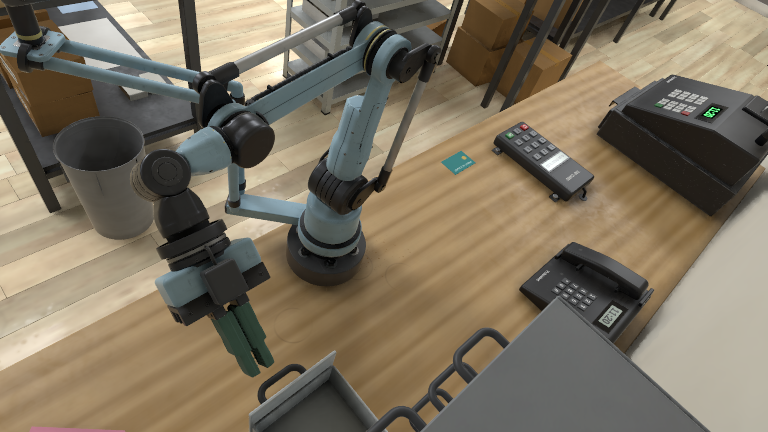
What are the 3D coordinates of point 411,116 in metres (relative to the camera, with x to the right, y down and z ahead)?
(0.042, -0.153, 0.736)

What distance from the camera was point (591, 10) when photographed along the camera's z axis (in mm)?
3807

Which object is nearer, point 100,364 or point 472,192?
point 100,364

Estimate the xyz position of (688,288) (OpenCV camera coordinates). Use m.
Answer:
(0.646, 0.154, 1.018)

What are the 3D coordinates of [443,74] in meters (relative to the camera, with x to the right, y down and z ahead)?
(0.394, -0.938, 3.178)

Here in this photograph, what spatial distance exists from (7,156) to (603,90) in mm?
2415

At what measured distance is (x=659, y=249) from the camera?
1.212 metres

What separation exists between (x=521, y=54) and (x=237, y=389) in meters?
2.735

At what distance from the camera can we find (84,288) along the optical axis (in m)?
1.764

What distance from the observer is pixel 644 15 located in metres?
4.556

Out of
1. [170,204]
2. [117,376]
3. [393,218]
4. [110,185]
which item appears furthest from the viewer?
[110,185]

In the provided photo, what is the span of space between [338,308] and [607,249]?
69.0 centimetres

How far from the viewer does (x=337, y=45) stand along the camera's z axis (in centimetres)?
234.8

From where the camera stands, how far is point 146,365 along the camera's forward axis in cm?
78.2

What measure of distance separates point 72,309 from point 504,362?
1.819 metres

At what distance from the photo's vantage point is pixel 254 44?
9.669ft

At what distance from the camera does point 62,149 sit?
5.523 feet

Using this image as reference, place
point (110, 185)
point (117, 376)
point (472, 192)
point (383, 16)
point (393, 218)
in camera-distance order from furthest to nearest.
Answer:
point (383, 16) → point (110, 185) → point (472, 192) → point (393, 218) → point (117, 376)

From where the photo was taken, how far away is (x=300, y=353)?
84.8 cm

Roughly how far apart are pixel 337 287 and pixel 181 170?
52.7 cm

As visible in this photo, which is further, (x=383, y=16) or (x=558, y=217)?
(x=383, y=16)

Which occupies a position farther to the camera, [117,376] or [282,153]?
[282,153]

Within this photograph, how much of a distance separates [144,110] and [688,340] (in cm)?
213.7
